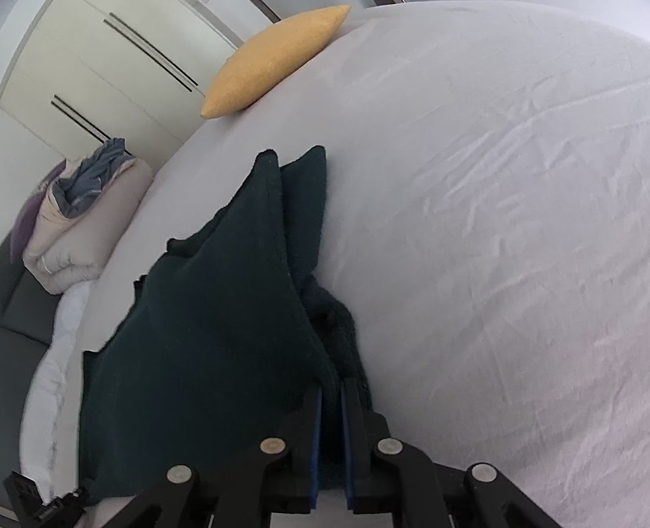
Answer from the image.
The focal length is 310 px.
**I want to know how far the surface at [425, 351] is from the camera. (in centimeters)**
9.6

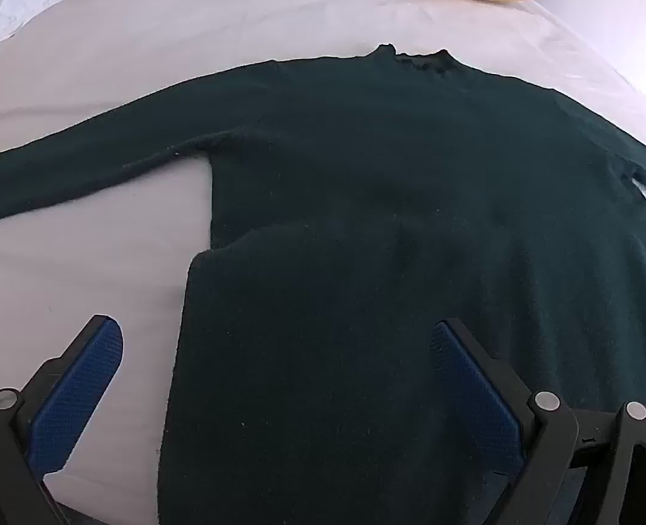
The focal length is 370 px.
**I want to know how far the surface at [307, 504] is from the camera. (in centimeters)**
16.8

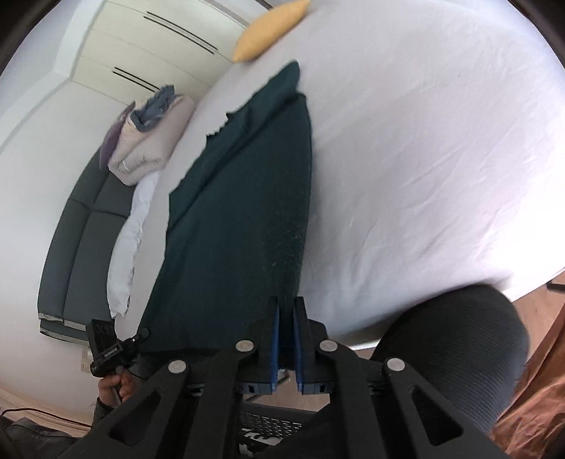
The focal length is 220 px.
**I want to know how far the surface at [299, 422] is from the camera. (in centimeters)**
21.9

